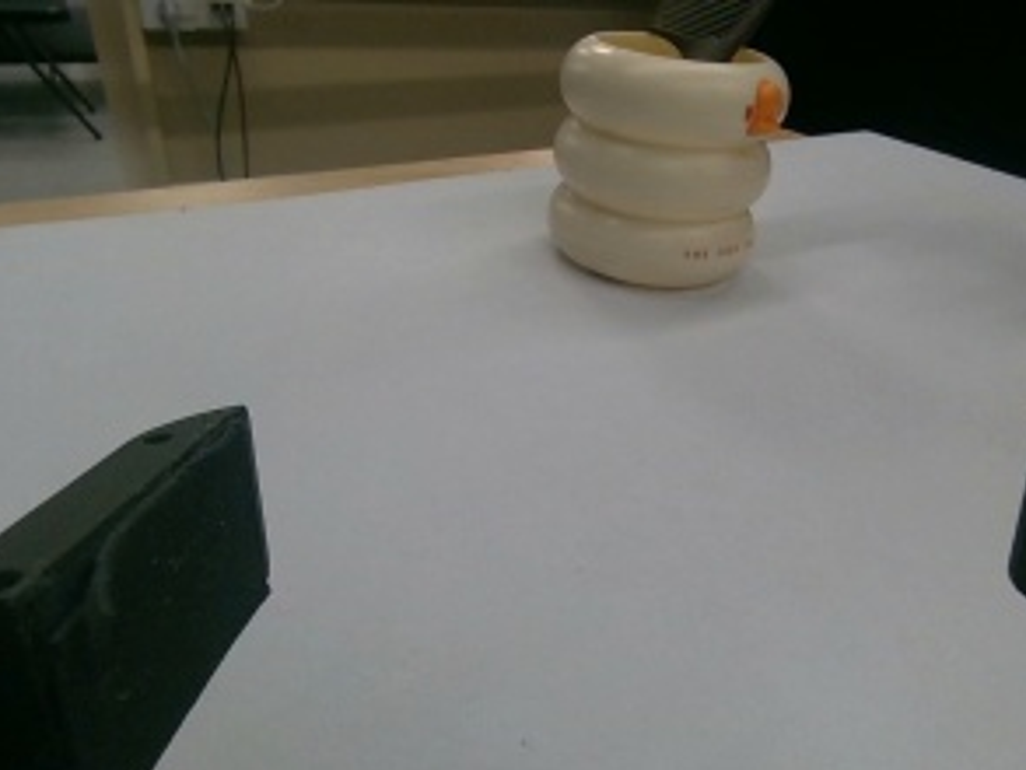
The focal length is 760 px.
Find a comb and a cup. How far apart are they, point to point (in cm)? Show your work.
Comb: pixel (712, 40), depth ≈ 33.8 cm
Cup: pixel (674, 117), depth ≈ 31.0 cm
Difference in the image plane ≈ 5.1 cm
Depth difference = 33.8 − 31.0 = 2.8 cm
Straight-line distance = √(difference in the image plane² + depth difference²) = √(5.1² + 2.8²) = 5.8 cm
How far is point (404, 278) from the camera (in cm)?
34.3
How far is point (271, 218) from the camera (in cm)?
38.8
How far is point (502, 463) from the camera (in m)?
0.24
